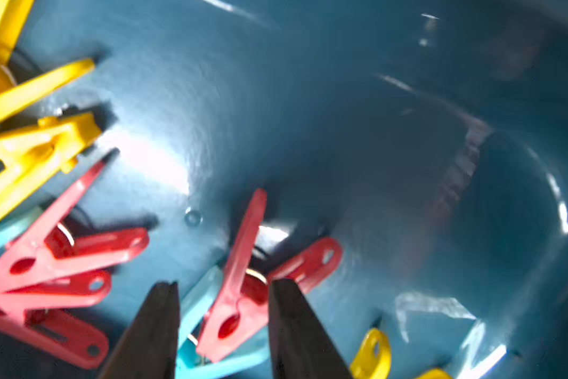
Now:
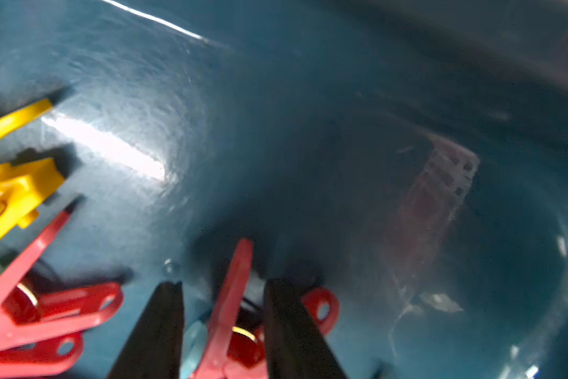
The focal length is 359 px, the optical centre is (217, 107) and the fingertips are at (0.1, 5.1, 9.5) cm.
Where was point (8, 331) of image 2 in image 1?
[48, 264]
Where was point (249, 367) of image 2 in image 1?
[260, 304]
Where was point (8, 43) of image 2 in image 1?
[58, 10]
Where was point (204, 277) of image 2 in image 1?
[222, 226]
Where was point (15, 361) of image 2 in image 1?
[52, 293]
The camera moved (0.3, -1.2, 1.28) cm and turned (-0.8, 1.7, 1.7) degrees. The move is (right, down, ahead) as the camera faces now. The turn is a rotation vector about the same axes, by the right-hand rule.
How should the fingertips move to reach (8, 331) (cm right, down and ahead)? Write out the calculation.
Same point in image 1: (48, 264)
Lens distortion: small
Corrected for the turn = (48, 264) rotated by (0.8, -1.7, -1.7) degrees = (41, 265)
Shift in y = 265 − 331 = -66 px
Pixels from centre = 265 − 107 = 158 px
Depth = (focal length × move down − pixels from centre × move ahead) / shift = (359 × (-1.2) − 158 × 1.28) / (-66) = (-430.8 − 202.24) / (-66) = -633.04 / (-66) = 9.6 cm
Right of the camera ≈ -5.6 cm
Down from the camera ≈ 5.6 cm
Offset = (right, down, depth) − fingertips = (-5.6, 5.6, 9.6) − (0.1, 5.1, 9.5) = (-5.7, 0.5, 0.1) cm
Between the fingers? no
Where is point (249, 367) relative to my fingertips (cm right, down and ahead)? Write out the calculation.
Same point in image 1: (260, 304)
Lens distortion: small
Corrected for the turn = (260, 304) rotated by (0.8, -1.7, -1.7) degrees = (255, 296)
Shift in y = 296 − 367 = -71 px
Pixels from centre = 296 − 107 = 189 px
Depth = (focal length × move down − pixels from centre × move ahead) / shift = (359 × (-1.2) − 189 × 1.28) / (-71) = (-430.8 − 241.92) / (-71) = -672.72 / (-71) = 9.5 cm
Right of the camera ≈ 0.9 cm
Down from the camera ≈ 6.4 cm
Offset = (right, down, depth) − fingertips = (0.9, 6.4, 9.5) − (0.1, 5.1, 9.5) = (0.8, 1.3, 0.0) cm
Between the fingers? maybe
